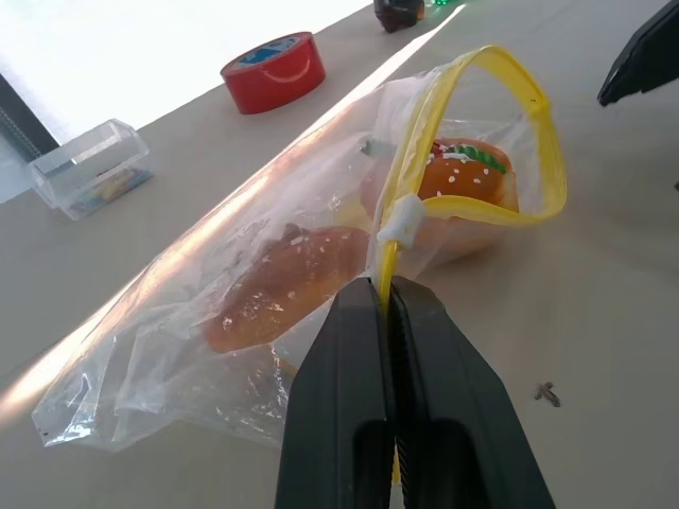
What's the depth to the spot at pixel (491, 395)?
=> 2.5 inches
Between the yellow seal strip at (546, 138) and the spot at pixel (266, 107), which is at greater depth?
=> The spot at pixel (266, 107)
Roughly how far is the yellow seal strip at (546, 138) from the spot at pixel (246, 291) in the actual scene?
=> 5.6 inches
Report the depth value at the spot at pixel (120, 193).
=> 16.3 inches
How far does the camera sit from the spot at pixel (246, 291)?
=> 7.2 inches
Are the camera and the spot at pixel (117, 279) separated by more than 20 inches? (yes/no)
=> No
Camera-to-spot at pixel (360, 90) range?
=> 16.4 inches
